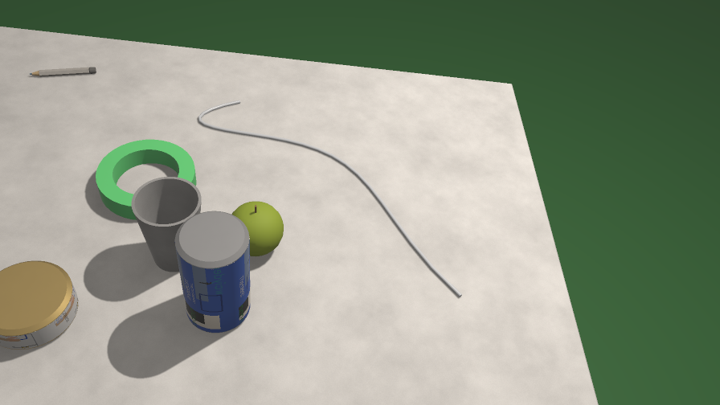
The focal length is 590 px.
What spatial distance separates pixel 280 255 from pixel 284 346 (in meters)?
0.115

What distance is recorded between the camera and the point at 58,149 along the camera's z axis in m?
0.747

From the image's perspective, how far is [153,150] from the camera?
0.736 m

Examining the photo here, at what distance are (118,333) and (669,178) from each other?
192.3cm

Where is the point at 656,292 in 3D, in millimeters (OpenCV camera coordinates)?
(835, 254, 1667)

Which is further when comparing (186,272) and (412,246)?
(412,246)

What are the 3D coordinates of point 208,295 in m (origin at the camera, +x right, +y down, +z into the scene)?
(-0.141, 0.086, 0.550)

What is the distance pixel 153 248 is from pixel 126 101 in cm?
30.1

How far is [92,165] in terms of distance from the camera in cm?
73.6

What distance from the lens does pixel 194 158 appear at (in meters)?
0.767

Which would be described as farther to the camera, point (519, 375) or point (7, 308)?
point (519, 375)

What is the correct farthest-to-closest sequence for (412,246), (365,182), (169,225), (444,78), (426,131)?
1. (444,78)
2. (426,131)
3. (365,182)
4. (412,246)
5. (169,225)

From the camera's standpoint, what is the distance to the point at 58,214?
680mm

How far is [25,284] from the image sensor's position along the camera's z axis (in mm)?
577

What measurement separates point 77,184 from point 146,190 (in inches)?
6.22

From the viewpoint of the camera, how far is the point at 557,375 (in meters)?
0.625

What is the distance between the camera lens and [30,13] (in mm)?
2162
